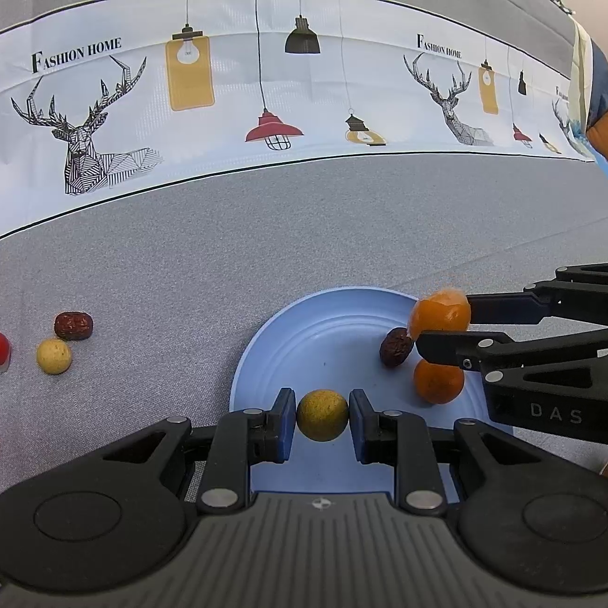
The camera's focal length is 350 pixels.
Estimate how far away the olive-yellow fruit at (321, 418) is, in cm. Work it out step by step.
Physical span ≈ 2.2 cm
Opposite edges: (320, 441), (324, 389)
Span in the image = √((324 − 320)² + (441 − 389)²) = 52 px
Distance = focal length × physical span / span in the image = 350 × 2.2 / 52 = 14.8 cm
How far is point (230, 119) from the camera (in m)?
0.399
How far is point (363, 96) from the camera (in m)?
0.479
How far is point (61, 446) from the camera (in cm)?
17.3
